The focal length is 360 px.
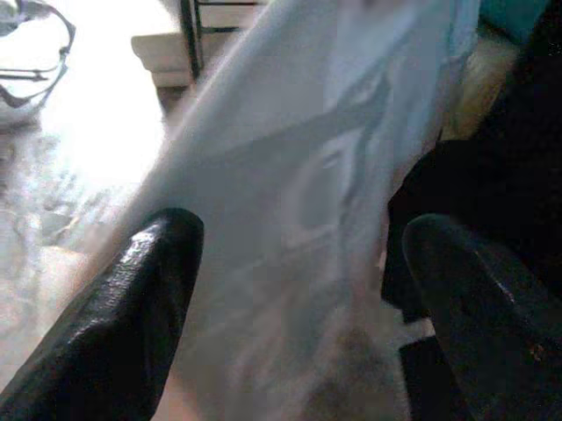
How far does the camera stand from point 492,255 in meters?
0.070

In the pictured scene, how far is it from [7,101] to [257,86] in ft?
4.257

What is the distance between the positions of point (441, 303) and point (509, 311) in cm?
2.5

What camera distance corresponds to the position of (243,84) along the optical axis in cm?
11.7

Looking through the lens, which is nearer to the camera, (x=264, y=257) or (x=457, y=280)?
(x=457, y=280)

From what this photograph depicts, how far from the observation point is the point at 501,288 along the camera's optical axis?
6.2 centimetres

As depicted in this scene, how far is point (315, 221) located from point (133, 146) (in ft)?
3.128

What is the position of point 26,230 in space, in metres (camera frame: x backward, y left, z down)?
(-0.824, 0.605, 0.049)

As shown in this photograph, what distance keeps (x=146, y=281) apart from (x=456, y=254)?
0.210 feet

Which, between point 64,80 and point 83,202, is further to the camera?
point 64,80

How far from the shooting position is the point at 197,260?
0.093 metres

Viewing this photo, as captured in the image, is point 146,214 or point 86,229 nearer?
point 146,214

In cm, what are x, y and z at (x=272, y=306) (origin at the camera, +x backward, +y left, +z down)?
(-21.5, 0.8, 5.9)

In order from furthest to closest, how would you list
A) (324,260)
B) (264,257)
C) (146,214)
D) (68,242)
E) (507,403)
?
(68,242) → (324,260) → (264,257) → (146,214) → (507,403)

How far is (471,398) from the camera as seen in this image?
7.1cm

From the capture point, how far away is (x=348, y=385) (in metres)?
0.689

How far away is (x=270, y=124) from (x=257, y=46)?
3.0cm

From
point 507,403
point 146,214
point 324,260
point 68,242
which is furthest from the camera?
point 68,242

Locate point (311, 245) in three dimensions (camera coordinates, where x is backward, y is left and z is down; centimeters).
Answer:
(-22.0, -1.6, 2.2)

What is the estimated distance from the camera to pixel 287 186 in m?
0.174

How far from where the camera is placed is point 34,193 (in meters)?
0.888

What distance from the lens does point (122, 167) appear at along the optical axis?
973mm
